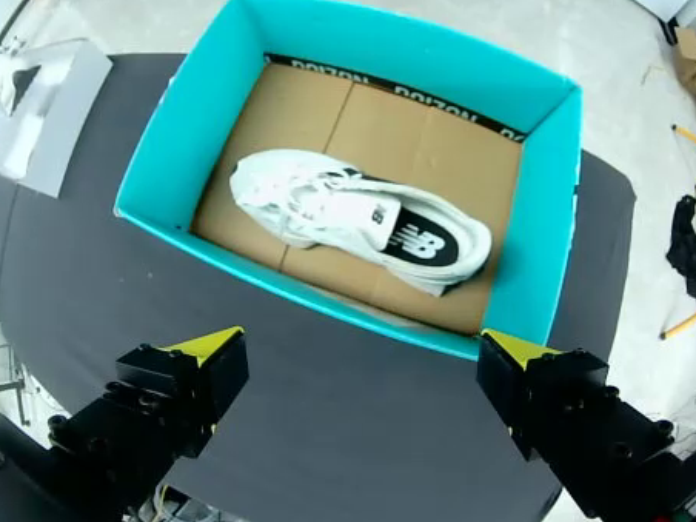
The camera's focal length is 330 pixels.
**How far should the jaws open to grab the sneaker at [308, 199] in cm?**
about 7.3 cm

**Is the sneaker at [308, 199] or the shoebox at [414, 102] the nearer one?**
the sneaker

